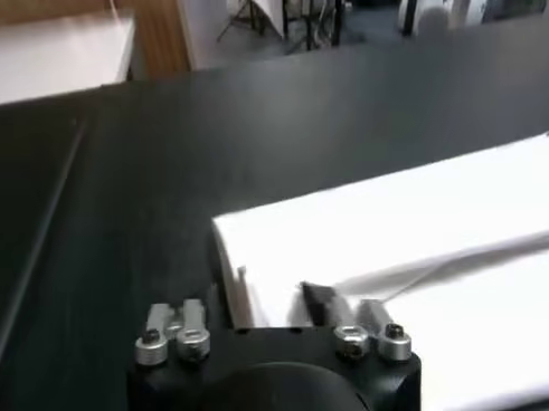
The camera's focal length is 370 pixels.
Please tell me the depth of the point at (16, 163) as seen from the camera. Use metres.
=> ~0.422 m
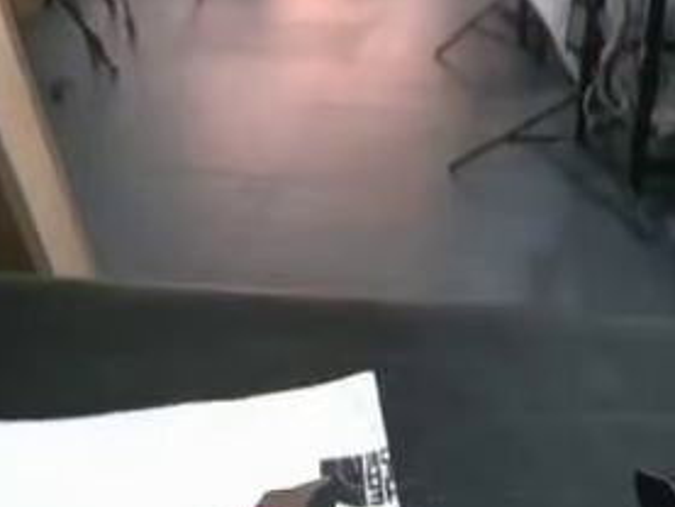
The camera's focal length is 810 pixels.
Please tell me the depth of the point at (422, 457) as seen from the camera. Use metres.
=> ~0.302 m
